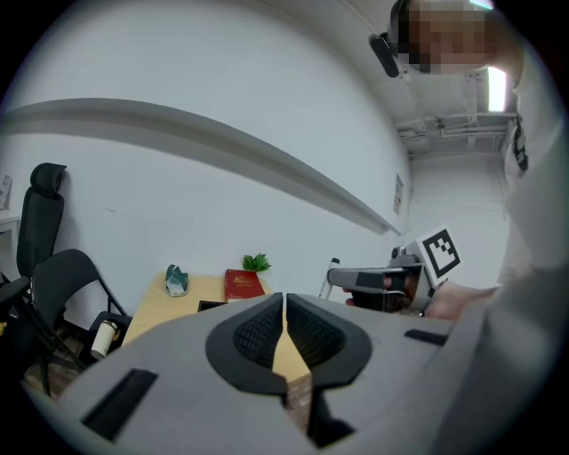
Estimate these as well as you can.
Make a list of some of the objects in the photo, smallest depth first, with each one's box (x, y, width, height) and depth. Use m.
1. red book: [225, 269, 40, 33], 0.617 m
2. green potted plant: [243, 253, 28, 20], 0.803 m

